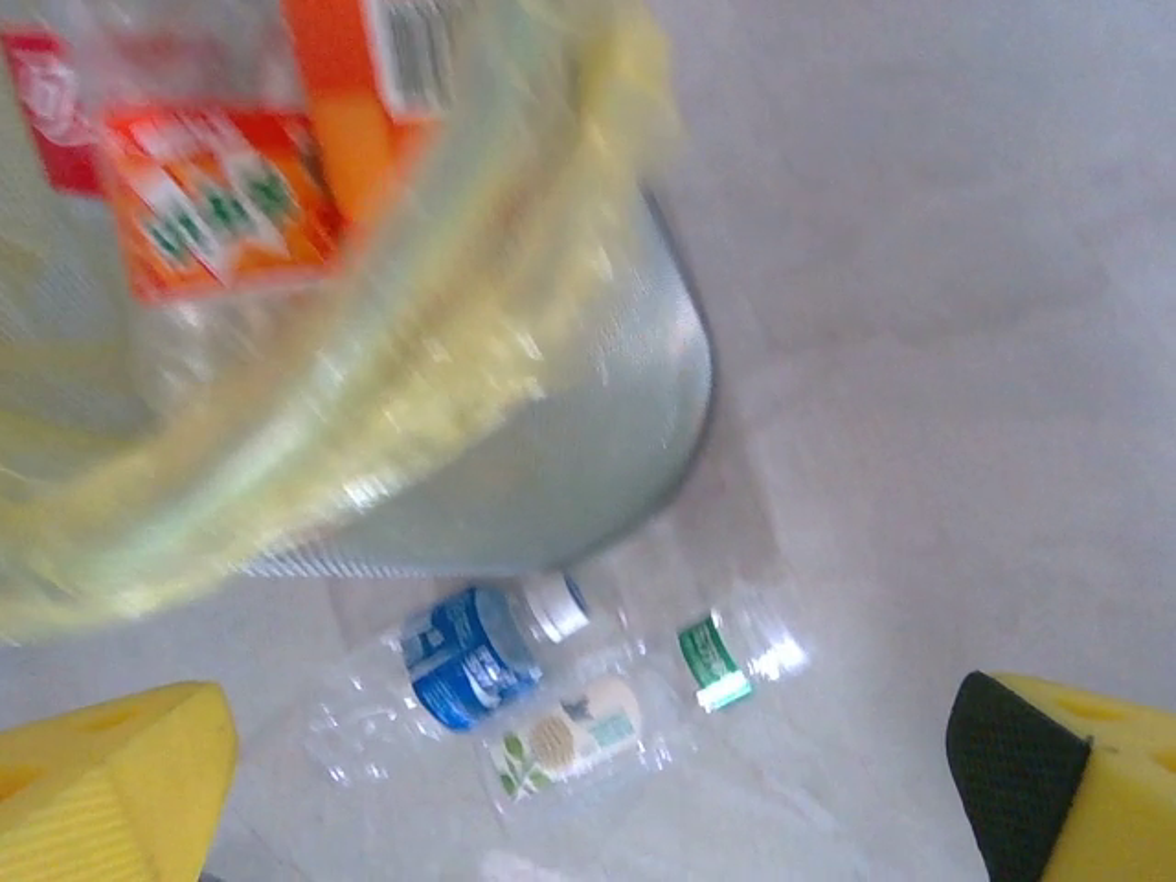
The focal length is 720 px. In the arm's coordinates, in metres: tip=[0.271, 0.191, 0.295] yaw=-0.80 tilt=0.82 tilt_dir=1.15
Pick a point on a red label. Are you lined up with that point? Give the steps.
Red label: at (33, 50)
Spot straight below the gripper: (808, 672)
Gap right in the picture: about -0.165 m
Gap up in the picture: about 0.173 m
Picture right, in the arm's axes = (cos(yaw), sin(yaw)) = (cos(-0.80), sin(-0.80)) = (0.697, -0.717)
Picture up, in the arm's axes = (-sin(yaw), cos(yaw)) = (0.717, 0.697)
Move = gap right * picture right + gap up * picture up = -0.165 * (0.697, -0.717) + 0.173 * (0.717, 0.697) = (0.009, 0.239) m
Goal = tip + move = (0.271, 0.191) + (0.009, 0.239) = (0.280, 0.430) m
Length of the move = sqrt(0.009^2 + 0.239^2) = 0.239 m
Lined up (within 0.02 m)? 0.239 >= 0.02, so no
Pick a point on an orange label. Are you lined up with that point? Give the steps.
Orange label: at (223, 206)
Spot straight below the gripper: (808, 672)
Gap right in the picture: about -0.096 m
Gap up in the picture: about 0.110 m
Picture right, in the arm's axes = (cos(yaw), sin(yaw)) = (cos(-0.80), sin(-0.80)) = (0.697, -0.717)
Picture up, in the arm's axes = (-sin(yaw), cos(yaw)) = (0.717, 0.697)
Move = gap right * picture right + gap up * picture up = -0.096 * (0.697, -0.717) + 0.110 * (0.717, 0.697) = (0.012, 0.146) m
Goal = tip + move = (0.271, 0.191) + (0.012, 0.146) = (0.283, 0.337) m
Length of the move = sqrt(0.012^2 + 0.146^2) = 0.146 m
Lined up (within 0.02 m)? 0.146 >= 0.02, so no
